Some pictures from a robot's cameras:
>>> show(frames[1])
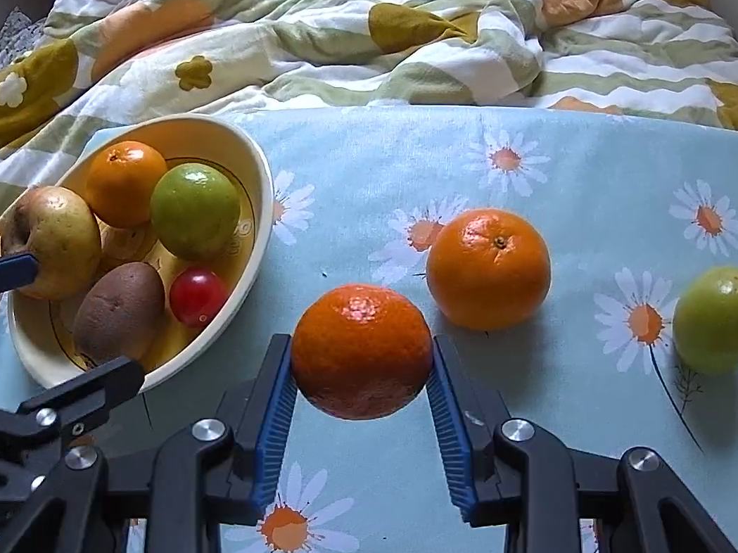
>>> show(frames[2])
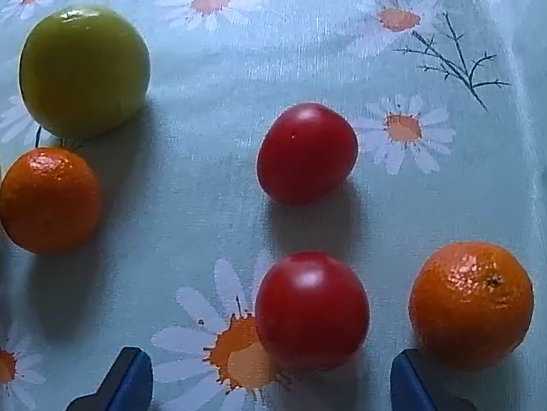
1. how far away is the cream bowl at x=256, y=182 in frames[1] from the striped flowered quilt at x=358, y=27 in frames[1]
488 mm.
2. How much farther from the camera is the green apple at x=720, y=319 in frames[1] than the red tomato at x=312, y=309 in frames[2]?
33 mm.
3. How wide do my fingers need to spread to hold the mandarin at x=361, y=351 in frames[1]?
36 mm.
